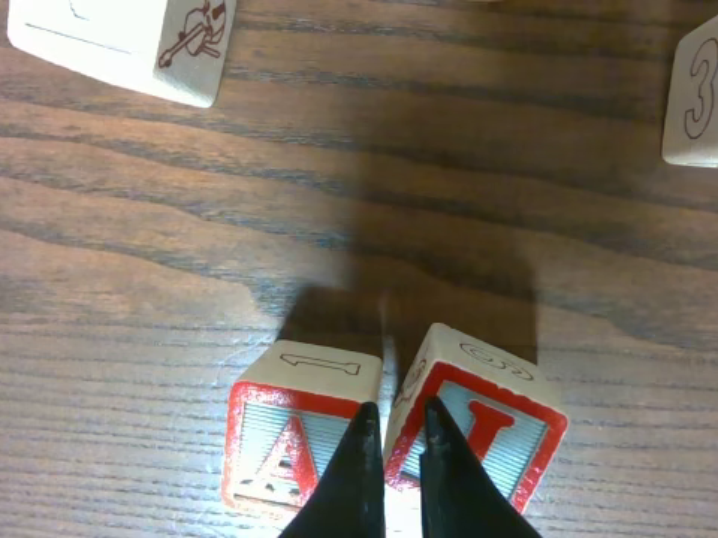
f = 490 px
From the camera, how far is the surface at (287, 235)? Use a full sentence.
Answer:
From the viewpoint of this photo, the surface at (287, 235) is 125 mm away.
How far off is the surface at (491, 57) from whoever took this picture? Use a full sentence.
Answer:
From the look of it, the surface at (491, 57) is 114 mm from the camera.
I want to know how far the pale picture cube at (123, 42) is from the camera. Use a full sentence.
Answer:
The pale picture cube at (123, 42) appears at a camera distance of 93 mm.
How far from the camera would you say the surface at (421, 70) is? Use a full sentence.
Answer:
Along the camera's viewing axis, the surface at (421, 70) is 116 mm out.
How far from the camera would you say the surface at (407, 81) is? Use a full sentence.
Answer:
The depth of the surface at (407, 81) is 117 mm.
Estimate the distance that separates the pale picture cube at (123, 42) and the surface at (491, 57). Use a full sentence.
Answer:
The distance from the pale picture cube at (123, 42) to the surface at (491, 57) is 79 mm.
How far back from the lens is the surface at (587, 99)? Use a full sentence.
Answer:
The surface at (587, 99) is at a depth of 112 mm.
